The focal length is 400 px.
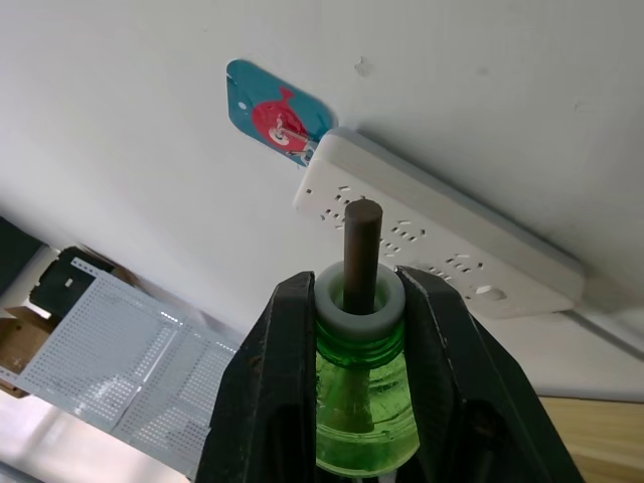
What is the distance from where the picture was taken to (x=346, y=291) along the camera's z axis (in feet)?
0.282

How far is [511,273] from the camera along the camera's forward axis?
20.7 centimetres

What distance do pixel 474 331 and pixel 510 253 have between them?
0.151 m

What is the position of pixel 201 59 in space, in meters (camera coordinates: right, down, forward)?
(-0.069, -0.104, 0.222)

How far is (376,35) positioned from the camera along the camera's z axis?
159mm

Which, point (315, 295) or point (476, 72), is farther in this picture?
point (476, 72)

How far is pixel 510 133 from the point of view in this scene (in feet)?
0.554

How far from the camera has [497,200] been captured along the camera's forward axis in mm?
209

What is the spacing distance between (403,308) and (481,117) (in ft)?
0.393

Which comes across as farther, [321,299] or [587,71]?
[587,71]

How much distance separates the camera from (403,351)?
0.293ft

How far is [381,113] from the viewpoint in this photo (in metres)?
0.198

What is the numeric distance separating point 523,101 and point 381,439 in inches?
5.25

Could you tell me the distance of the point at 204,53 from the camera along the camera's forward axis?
0.216 m

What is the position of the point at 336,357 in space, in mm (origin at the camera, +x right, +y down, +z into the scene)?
(3, 25, 87)

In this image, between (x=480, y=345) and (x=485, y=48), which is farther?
(x=485, y=48)

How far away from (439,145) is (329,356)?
144mm

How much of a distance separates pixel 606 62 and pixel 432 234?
0.107 meters

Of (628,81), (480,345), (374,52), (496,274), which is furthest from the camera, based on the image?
(496,274)

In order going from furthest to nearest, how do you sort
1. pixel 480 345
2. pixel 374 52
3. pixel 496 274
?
1. pixel 496 274
2. pixel 374 52
3. pixel 480 345

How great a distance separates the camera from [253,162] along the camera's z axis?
292 millimetres

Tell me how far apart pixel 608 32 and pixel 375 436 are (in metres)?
0.138

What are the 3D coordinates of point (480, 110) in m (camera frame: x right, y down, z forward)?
(0.067, -0.057, 0.166)
